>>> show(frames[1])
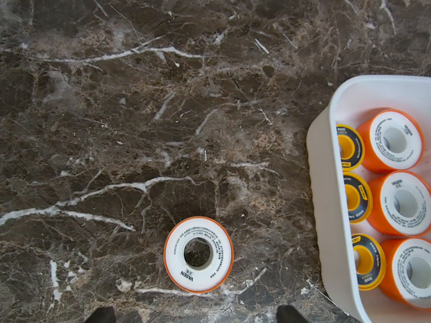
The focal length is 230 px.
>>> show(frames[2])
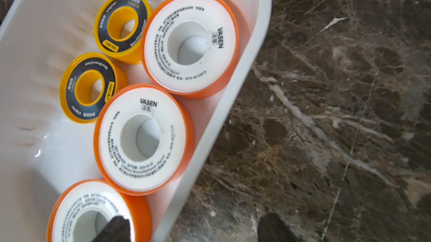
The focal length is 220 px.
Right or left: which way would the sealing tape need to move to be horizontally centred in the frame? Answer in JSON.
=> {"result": "right"}
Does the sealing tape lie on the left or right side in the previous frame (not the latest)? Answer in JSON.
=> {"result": "right"}
